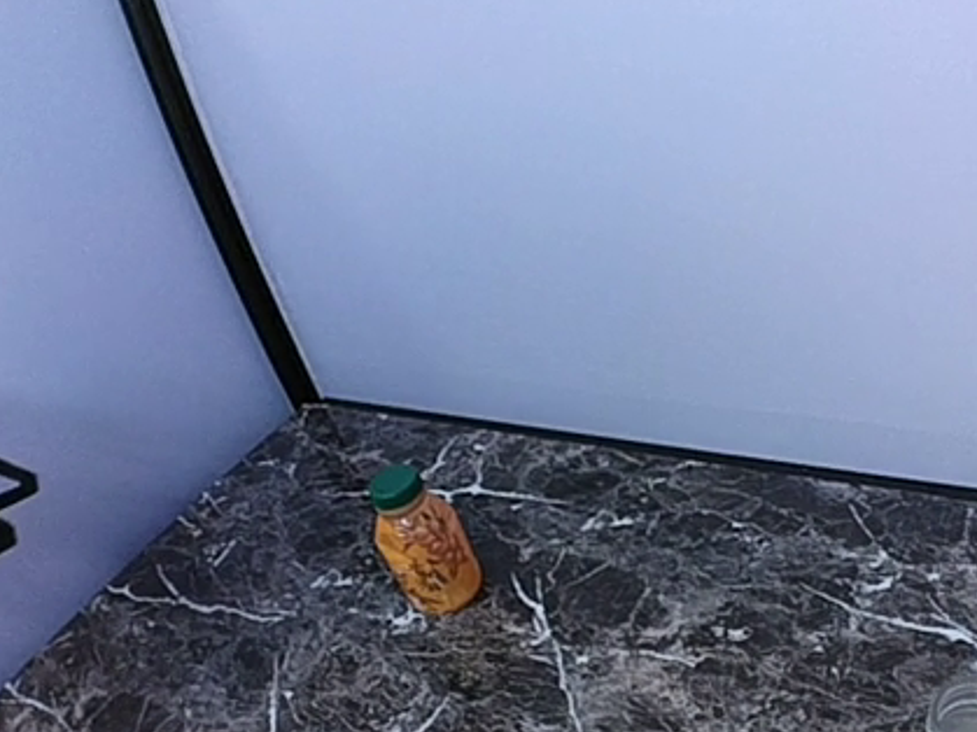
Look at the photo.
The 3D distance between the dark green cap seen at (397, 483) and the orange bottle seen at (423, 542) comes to 4.7 cm.
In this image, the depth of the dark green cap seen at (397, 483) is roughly 56.3 cm.
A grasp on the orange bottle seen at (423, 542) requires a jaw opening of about 6.4 cm.
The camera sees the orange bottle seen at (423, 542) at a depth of 56.9 cm.
